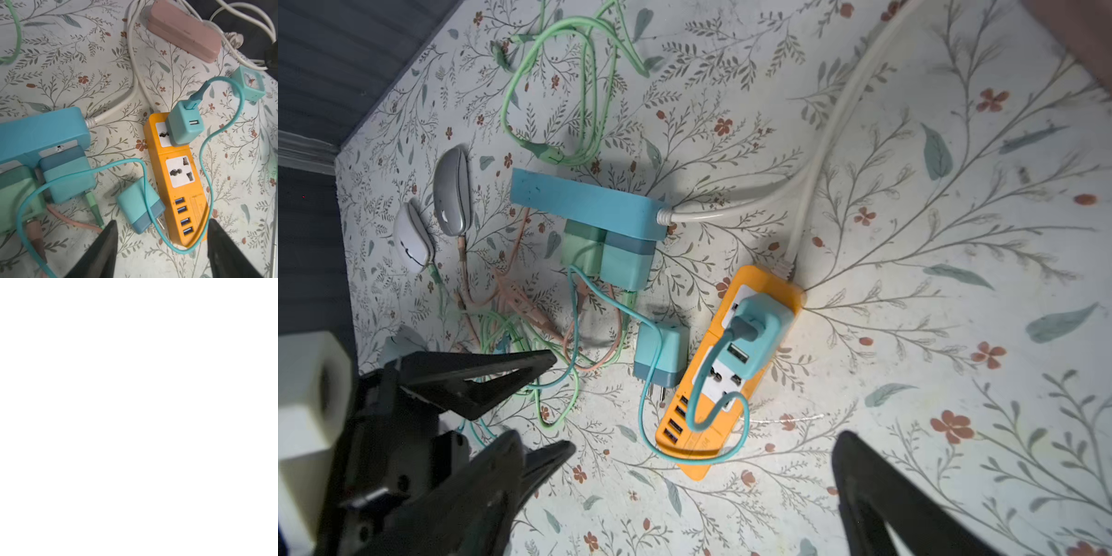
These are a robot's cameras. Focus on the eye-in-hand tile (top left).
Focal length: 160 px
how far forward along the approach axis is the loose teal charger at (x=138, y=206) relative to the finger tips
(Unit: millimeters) About 57 mm
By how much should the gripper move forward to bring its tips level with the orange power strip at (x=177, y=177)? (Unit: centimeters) About 9.0 cm
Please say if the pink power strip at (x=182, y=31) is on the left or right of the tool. Right
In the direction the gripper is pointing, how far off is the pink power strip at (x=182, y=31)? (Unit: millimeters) About 307 mm
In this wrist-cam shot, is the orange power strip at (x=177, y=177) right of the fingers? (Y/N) Y
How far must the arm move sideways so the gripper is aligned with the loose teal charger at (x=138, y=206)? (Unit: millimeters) 25 mm left
